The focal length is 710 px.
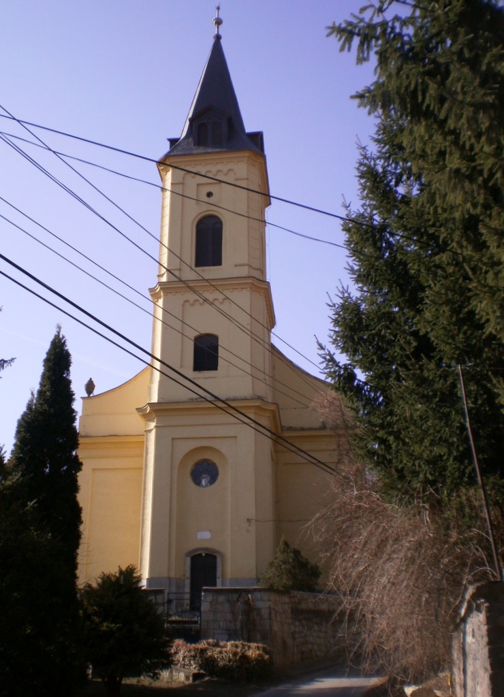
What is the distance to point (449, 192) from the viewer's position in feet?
27.2

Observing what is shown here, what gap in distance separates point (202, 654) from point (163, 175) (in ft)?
69.3

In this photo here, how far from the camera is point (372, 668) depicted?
10930 mm

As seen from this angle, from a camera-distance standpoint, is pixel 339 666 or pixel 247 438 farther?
pixel 247 438

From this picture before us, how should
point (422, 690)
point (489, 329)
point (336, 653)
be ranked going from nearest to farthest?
point (489, 329) → point (422, 690) → point (336, 653)

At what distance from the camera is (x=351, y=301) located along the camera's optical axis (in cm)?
1190

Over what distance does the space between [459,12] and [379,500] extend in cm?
645

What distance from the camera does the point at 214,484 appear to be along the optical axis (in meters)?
24.1

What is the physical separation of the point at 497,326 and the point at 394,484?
3467mm

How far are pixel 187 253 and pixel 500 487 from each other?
2027 cm

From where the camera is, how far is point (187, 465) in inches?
966

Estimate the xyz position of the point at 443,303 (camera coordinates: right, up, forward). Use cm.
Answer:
(254, 59, 943)

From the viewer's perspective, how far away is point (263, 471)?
24.0 metres

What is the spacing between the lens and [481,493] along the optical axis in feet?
29.5

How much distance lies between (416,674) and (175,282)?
19.2 meters

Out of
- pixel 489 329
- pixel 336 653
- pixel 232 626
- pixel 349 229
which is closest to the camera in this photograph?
pixel 489 329

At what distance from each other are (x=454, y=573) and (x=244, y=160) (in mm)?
23202

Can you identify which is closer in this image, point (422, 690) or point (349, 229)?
point (422, 690)

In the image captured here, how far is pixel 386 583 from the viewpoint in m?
8.79

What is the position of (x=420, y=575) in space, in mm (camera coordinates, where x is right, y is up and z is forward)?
(2048, -2760, 8625)

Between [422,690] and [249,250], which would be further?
[249,250]

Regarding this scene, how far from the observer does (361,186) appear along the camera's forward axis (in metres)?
12.1

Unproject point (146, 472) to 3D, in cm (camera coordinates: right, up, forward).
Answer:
(-362, -425, 2439)
